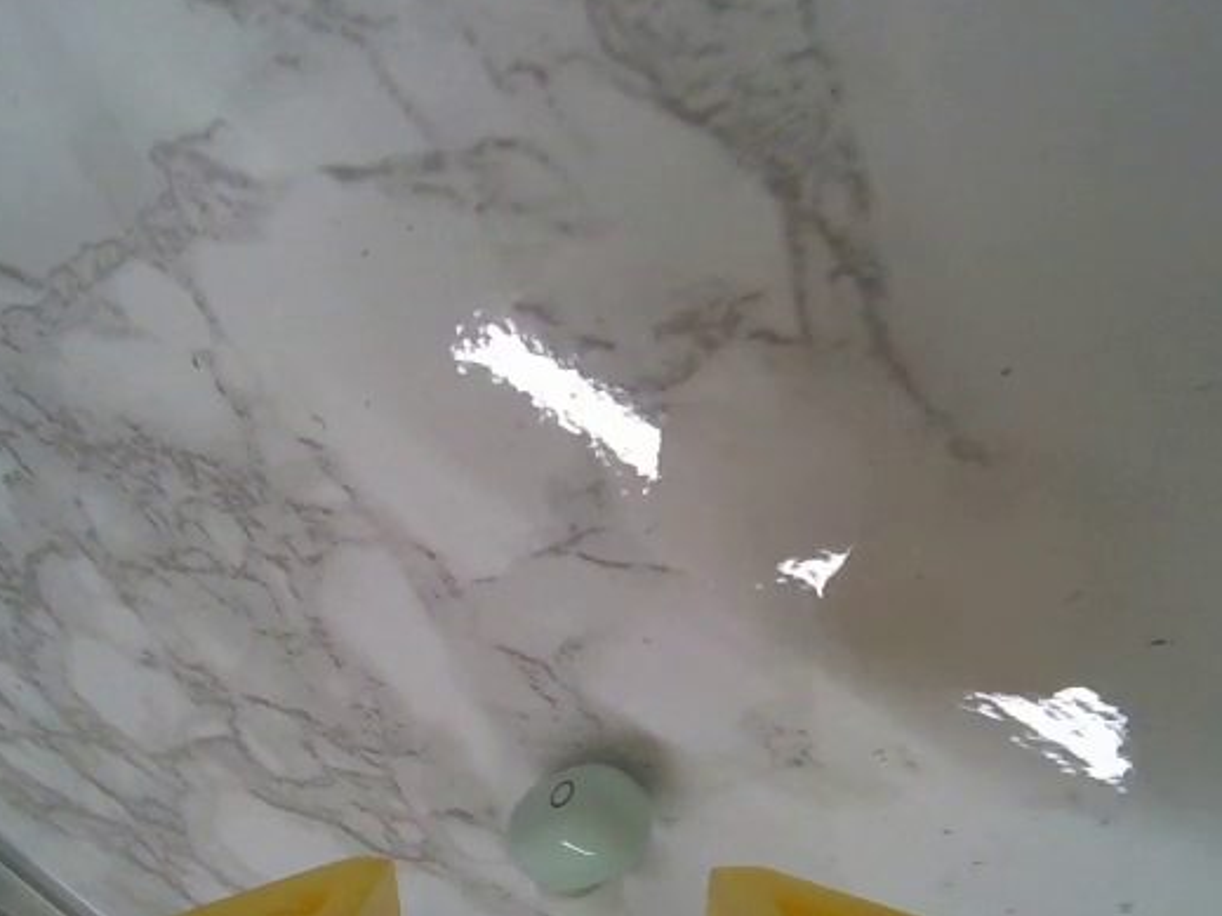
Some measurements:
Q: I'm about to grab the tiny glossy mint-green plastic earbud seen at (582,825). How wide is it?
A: approx. 2.0 cm
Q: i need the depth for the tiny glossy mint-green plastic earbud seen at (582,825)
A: approx. 12.1 cm
